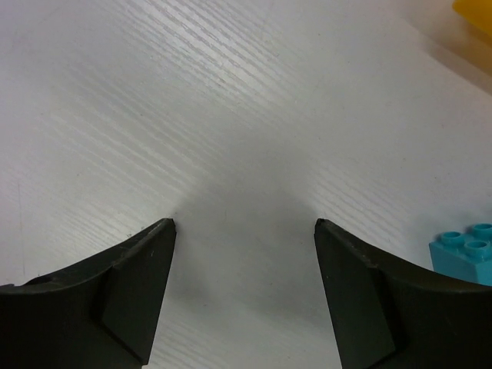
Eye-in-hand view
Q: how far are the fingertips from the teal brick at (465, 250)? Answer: Approx. 10.1 cm
